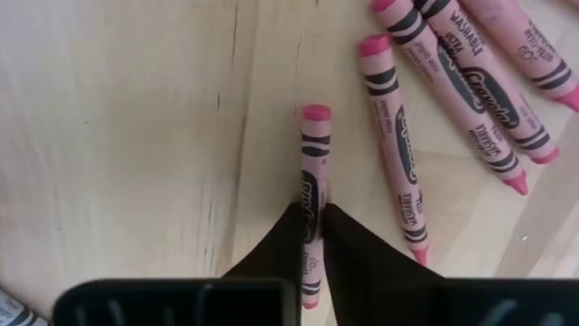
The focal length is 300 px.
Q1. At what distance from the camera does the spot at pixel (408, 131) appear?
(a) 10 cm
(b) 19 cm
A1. a

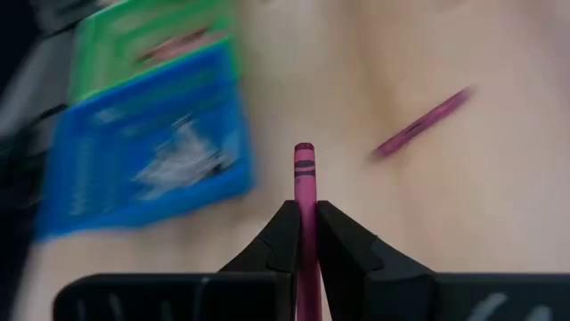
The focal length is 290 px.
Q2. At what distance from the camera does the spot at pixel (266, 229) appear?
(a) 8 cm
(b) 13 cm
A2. a

